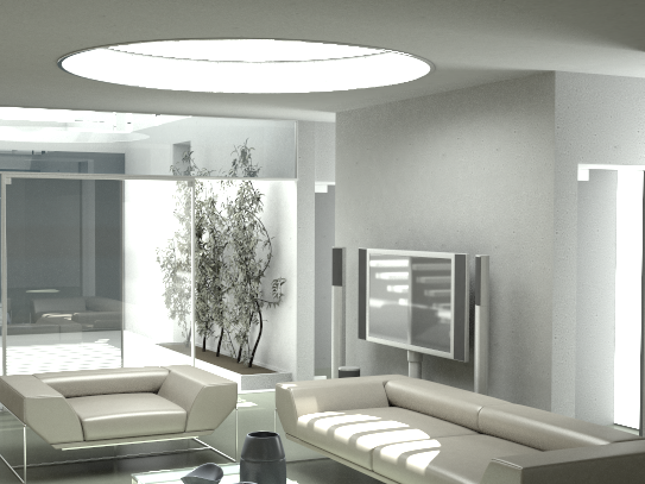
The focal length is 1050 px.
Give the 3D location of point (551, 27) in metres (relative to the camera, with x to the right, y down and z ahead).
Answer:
(1.18, -1.10, 5.45)

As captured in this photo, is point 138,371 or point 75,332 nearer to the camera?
point 138,371

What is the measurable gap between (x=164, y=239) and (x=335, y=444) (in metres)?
3.99

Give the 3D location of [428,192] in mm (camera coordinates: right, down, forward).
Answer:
(841, -396, 8402)

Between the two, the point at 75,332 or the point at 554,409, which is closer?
the point at 554,409

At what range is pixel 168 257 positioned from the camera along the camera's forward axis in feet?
32.6

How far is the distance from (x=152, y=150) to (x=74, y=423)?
3671 millimetres

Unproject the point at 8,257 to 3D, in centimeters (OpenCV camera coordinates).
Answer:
(-277, 14, 927)

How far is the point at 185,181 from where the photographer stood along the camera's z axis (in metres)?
9.99

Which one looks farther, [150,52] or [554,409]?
[150,52]

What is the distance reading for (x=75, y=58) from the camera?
7170 millimetres

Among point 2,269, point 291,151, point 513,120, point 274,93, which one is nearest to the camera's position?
point 513,120

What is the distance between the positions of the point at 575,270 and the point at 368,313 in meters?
2.18

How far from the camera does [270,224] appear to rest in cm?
1116

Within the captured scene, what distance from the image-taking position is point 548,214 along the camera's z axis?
7.07m

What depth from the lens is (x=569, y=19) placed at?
5.23 m

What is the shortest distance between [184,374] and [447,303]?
1995mm

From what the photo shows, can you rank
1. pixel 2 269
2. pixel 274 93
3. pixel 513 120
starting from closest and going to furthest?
pixel 513 120 < pixel 274 93 < pixel 2 269

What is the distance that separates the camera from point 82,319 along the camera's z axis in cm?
958

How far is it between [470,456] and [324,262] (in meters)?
5.36

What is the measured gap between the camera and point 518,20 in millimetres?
5260

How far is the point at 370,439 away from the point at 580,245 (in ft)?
7.24

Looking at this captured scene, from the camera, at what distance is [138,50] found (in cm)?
780
